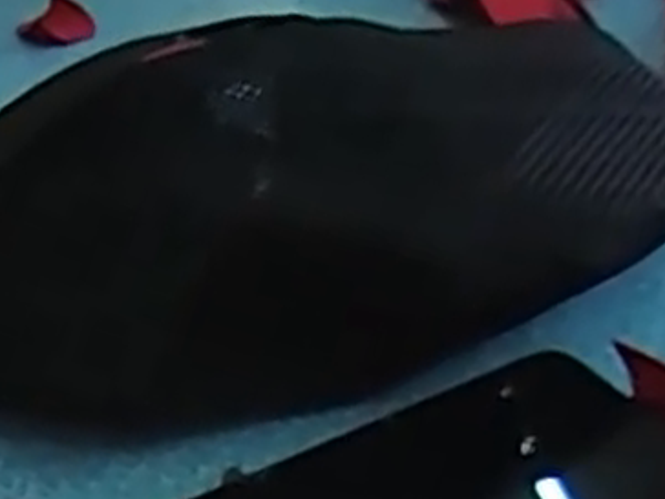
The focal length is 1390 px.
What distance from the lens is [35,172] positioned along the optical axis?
16.01 inches

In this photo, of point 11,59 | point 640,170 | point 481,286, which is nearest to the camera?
point 481,286

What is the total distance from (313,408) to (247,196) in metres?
0.07

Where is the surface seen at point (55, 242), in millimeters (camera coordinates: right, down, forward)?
(-81, -2, 403)

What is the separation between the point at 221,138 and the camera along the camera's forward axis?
0.41m

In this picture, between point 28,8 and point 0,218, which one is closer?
point 0,218

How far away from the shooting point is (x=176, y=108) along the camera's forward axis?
42.1 centimetres

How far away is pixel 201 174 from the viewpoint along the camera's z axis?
1.306ft

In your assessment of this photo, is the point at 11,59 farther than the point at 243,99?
Yes

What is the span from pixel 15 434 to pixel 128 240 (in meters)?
0.07

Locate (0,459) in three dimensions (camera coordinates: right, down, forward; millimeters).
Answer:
(-98, 62, 408)

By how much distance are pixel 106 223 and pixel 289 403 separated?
7.6 cm

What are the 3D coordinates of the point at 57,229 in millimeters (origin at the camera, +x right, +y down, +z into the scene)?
(-80, -6, 403)

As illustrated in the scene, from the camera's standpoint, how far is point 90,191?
402 mm

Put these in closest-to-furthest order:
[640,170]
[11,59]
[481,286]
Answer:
1. [481,286]
2. [640,170]
3. [11,59]

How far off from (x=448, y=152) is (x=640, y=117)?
70mm

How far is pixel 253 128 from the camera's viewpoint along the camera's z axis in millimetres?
413

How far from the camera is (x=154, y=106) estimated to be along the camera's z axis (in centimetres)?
42.2

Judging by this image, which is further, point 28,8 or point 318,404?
point 28,8

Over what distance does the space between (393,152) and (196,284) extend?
2.78 inches

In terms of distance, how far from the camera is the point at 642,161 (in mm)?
430

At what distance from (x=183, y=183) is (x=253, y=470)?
8.4cm

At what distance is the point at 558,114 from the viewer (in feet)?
1.42
